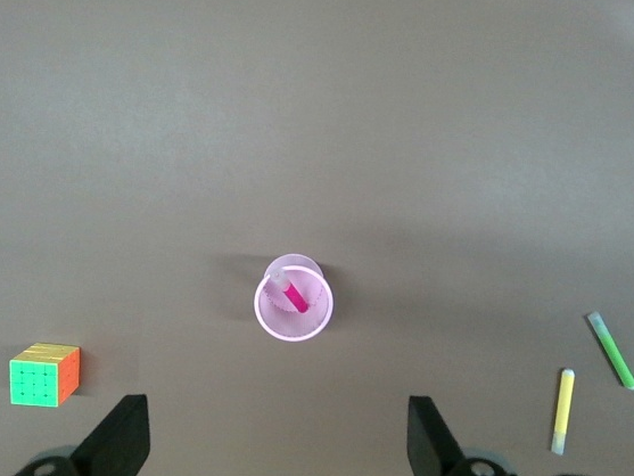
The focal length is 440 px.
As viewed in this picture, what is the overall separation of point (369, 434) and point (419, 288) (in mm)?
227

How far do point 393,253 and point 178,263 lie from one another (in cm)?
28.9

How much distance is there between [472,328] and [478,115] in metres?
0.29

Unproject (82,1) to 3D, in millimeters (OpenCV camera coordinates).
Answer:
(-284, -286, 535)

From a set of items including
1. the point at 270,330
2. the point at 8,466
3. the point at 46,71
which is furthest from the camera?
the point at 8,466

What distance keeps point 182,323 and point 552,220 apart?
0.52 meters

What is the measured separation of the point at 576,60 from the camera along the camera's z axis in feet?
1.90

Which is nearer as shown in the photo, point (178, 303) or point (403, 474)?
point (178, 303)

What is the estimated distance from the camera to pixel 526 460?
2.147ft

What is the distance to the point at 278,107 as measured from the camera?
56.5 centimetres

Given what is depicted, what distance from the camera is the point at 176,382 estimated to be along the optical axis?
0.60m

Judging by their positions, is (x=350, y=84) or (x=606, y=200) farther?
(x=606, y=200)

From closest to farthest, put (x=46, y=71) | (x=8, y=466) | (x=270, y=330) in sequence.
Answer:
(x=270, y=330)
(x=46, y=71)
(x=8, y=466)

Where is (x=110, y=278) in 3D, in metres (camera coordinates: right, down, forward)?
(-0.276, 0.054, 0.580)

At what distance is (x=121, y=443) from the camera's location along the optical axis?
12.5 centimetres

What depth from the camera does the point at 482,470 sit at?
0.10m

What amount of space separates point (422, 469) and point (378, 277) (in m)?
0.48

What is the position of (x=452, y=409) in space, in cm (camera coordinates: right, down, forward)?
(19.7, 25.0, 63.6)

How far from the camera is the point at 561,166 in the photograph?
23.53 inches

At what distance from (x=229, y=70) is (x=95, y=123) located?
0.18m

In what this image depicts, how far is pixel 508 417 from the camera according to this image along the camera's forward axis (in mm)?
643

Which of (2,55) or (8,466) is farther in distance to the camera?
(8,466)

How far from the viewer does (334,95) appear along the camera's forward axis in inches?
22.33
